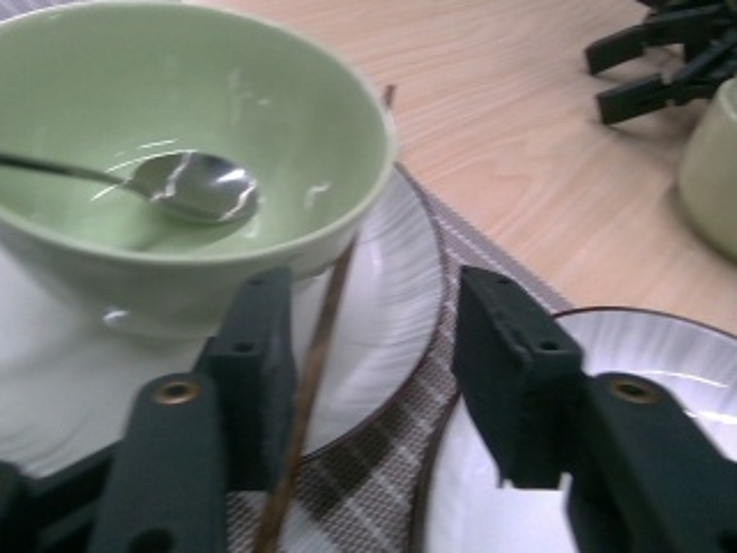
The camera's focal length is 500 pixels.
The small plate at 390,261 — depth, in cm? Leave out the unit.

19.7

